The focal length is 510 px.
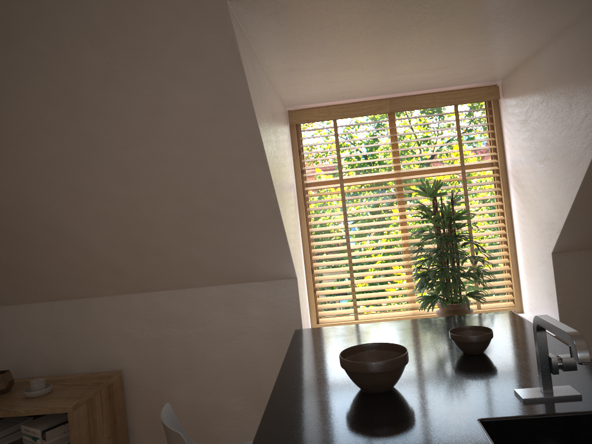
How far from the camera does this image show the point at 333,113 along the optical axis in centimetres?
354

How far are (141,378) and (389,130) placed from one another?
2.31 meters

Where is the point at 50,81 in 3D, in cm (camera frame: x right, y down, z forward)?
(-93, -45, 193)

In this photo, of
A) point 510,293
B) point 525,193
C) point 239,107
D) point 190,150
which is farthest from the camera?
point 510,293

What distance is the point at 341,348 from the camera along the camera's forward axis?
6.60ft

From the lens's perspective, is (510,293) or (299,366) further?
(510,293)

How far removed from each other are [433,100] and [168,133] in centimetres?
203

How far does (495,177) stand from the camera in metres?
3.57

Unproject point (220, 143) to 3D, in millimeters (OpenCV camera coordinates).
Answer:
(-323, -244, 2190)

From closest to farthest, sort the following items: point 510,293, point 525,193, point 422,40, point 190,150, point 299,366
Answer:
point 299,366 → point 190,150 → point 422,40 → point 525,193 → point 510,293

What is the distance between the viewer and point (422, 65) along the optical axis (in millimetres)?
2795

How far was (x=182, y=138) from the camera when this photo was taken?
2164 millimetres

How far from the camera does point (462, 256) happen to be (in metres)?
2.96

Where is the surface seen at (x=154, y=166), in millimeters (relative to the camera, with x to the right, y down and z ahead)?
(-633, -152, 2286)

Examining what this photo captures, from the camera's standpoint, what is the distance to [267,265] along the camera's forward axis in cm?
291

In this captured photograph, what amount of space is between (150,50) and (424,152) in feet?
7.55

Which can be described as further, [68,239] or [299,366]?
[68,239]

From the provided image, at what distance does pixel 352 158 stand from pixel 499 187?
1035 mm

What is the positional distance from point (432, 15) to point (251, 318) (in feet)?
6.33

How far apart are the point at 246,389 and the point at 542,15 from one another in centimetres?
249

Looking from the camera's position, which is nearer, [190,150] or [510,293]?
[190,150]

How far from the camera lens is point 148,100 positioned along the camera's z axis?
2012 mm

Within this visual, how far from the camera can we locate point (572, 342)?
1.13 meters
